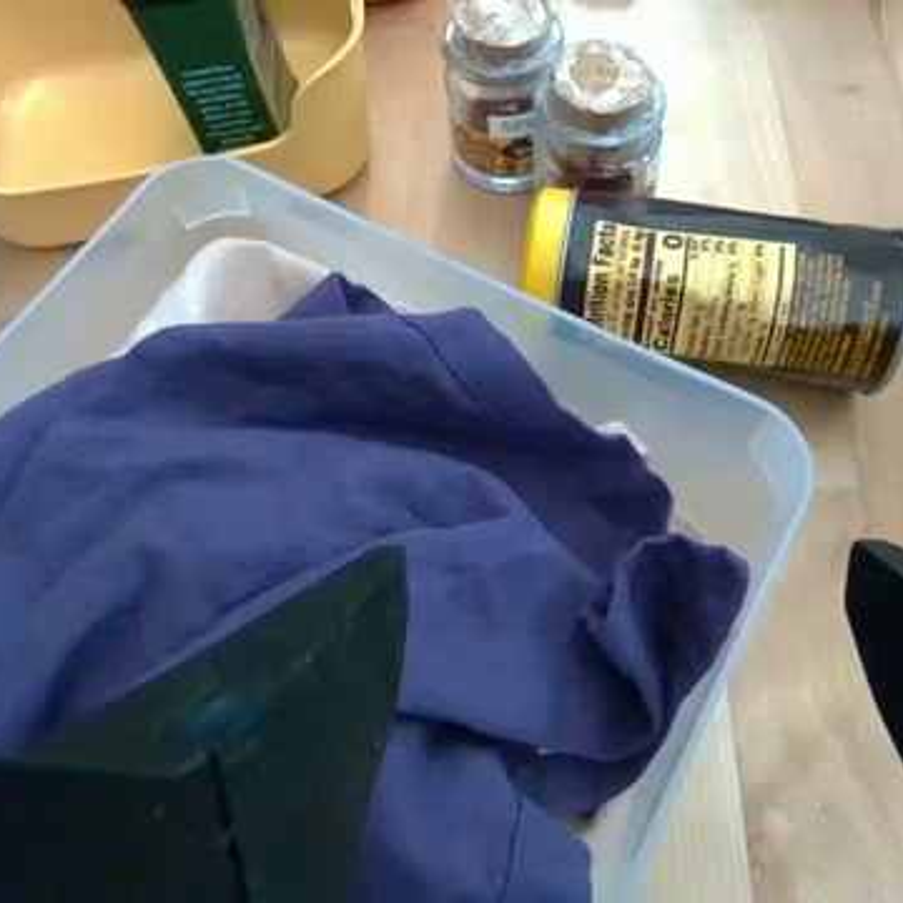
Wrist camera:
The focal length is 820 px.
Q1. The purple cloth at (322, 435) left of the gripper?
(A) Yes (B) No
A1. A

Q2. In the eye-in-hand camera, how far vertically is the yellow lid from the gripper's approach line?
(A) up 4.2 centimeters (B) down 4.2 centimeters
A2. A

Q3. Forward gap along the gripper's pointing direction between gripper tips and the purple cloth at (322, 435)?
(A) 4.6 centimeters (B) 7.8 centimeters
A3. B

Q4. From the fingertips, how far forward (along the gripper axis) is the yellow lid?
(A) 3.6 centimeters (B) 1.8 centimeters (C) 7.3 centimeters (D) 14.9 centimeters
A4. D

